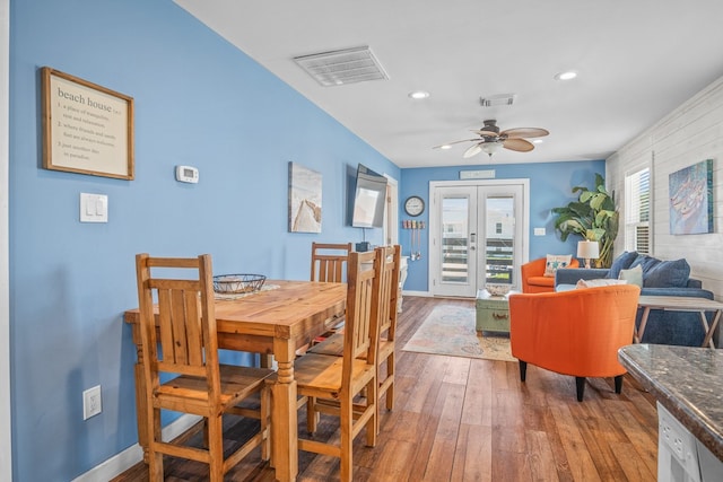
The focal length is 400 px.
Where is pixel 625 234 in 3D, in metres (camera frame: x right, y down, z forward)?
(3.61, -0.09, 5.49)

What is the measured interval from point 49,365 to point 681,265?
4342mm

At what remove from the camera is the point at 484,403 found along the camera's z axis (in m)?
2.67

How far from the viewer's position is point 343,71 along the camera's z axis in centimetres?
298

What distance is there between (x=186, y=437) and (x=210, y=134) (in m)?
1.73

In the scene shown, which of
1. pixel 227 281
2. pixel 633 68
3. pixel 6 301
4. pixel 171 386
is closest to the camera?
pixel 6 301

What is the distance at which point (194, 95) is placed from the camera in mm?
2301

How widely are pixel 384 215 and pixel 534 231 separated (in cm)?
254

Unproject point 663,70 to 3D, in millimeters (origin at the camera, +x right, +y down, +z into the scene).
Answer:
(2244, -1267, 2982)

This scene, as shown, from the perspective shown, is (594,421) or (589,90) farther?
(589,90)

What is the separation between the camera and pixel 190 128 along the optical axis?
2266mm

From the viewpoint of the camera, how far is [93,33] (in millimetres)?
1732

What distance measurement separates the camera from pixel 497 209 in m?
6.87

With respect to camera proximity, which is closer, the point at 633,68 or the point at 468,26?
the point at 468,26

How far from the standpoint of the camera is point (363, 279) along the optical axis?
5.86ft

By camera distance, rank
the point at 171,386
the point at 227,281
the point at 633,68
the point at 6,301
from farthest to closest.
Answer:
1. the point at 633,68
2. the point at 227,281
3. the point at 171,386
4. the point at 6,301

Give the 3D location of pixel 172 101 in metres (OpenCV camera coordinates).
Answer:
(-1.01, -0.75, 2.14)

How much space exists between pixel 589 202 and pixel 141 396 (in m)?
6.34

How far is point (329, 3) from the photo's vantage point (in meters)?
2.15

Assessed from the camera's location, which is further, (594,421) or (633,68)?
(633,68)

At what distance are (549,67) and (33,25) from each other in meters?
2.99

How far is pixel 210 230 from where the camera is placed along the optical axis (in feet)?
7.95

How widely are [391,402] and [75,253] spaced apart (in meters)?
1.89
